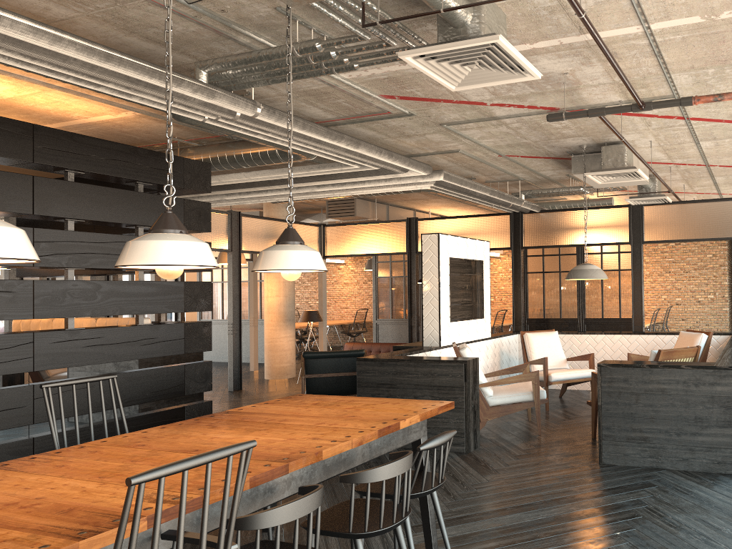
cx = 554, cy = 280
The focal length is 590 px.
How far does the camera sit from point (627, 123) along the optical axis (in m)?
5.97

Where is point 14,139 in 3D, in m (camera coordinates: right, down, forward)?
(-3.90, -1.02, 4.29)

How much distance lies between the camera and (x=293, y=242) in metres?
3.01

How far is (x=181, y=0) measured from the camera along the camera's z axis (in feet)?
10.9

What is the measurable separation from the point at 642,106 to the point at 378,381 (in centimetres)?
343

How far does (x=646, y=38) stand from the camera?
13.0 ft

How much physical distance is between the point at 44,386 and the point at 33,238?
2215 millimetres

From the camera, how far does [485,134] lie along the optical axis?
6306 mm

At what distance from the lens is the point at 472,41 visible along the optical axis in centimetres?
307

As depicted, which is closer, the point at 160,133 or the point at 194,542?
the point at 194,542

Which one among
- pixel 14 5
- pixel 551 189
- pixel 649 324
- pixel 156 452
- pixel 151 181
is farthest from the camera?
pixel 649 324

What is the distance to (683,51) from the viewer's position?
418 centimetres

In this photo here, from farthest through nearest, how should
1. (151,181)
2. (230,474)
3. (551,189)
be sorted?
(551,189)
(151,181)
(230,474)

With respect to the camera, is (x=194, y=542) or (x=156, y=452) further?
(x=156, y=452)

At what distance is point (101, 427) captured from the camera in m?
4.82

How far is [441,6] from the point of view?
119 inches

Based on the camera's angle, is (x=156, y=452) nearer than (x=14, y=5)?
Yes

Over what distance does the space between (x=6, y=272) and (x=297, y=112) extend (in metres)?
5.51

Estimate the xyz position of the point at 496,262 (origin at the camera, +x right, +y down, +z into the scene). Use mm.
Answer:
(-1473, -450, 15046)

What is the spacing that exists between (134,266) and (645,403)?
141 inches

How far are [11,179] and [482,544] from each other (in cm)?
424

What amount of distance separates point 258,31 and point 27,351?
2938 millimetres

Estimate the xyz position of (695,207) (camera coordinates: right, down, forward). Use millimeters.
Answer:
(2081, -1074, 8771)
